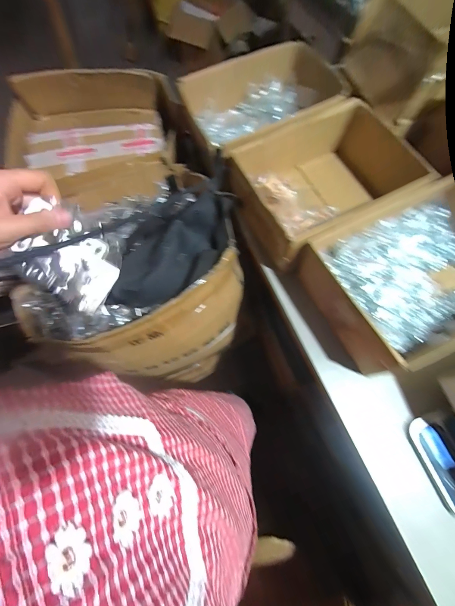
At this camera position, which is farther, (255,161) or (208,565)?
(255,161)

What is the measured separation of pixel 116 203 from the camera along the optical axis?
64.1 centimetres

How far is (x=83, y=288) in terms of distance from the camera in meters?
0.303

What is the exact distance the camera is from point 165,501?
208mm

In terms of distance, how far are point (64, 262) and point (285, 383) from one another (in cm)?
84.1

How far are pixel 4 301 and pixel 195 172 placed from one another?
77.3 centimetres

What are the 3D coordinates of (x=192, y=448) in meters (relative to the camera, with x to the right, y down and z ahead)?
(-0.040, 0.165, 0.288)

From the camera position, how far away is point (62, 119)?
753 millimetres

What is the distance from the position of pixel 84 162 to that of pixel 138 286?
1.372 feet

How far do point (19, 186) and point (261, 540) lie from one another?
103.8 cm

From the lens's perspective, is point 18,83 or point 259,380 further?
point 259,380

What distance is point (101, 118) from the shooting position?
2.526 ft

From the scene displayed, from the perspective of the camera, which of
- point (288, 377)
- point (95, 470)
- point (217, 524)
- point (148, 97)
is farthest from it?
point (288, 377)

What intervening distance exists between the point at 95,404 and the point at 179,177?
0.615 metres

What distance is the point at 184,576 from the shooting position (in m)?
0.196

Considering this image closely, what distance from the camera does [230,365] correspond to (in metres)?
1.002

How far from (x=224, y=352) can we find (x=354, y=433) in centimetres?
58.7

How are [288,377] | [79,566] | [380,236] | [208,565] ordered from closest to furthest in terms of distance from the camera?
[79,566], [208,565], [380,236], [288,377]

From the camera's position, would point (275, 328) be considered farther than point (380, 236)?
Yes

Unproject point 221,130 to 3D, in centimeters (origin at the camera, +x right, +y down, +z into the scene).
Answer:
(-1.5, -42.8, 62.8)

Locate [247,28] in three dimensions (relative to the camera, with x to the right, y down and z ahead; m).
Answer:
(0.130, -1.743, 1.609)

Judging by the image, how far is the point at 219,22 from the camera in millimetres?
1581

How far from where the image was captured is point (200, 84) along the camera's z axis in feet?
1.989
